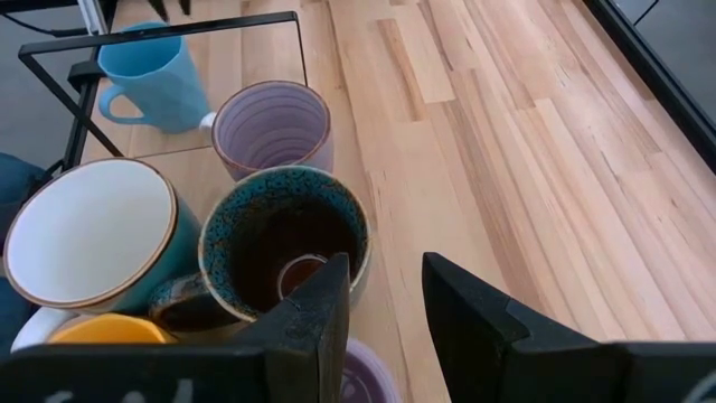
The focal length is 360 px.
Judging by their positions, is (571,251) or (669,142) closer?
(571,251)

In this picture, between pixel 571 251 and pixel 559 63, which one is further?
pixel 559 63

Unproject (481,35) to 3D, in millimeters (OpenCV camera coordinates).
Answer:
(185, -248, 527)

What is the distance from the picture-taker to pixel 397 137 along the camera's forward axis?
43.9 cm

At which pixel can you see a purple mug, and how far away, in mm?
(272, 128), 302 mm

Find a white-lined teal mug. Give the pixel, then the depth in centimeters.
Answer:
[91, 228], 20.6 centimeters

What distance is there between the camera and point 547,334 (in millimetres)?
60

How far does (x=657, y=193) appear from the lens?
15.57 inches

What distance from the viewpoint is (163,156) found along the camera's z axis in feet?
1.43

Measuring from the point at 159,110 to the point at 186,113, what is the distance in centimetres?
3.0

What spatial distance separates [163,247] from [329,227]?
11.1cm

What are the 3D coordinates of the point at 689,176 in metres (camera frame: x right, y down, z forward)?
(0.377, -0.033, 0.405)

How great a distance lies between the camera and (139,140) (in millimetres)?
448

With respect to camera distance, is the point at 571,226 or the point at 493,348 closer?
the point at 493,348

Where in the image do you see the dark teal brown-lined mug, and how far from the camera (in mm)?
[284, 234], 285 mm

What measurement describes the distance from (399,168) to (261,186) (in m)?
0.21

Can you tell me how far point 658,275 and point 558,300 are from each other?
10.6cm

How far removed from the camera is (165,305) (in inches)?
8.07

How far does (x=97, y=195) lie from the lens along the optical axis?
0.718 ft

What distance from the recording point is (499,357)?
2.43 inches
